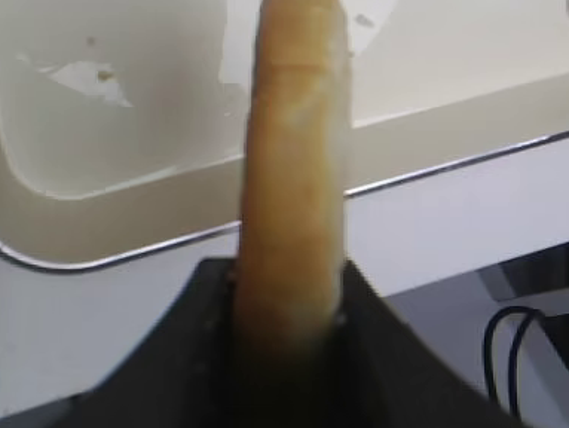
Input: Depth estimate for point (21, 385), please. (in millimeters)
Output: 244 millimeters.
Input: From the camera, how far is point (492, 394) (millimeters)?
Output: 470 millimeters.
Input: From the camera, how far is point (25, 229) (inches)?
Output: 8.1 inches.
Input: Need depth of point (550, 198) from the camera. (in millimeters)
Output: 278 millimeters.
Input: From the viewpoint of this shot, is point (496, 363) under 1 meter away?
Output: Yes.
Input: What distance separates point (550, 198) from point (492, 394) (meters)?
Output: 0.227 meters.
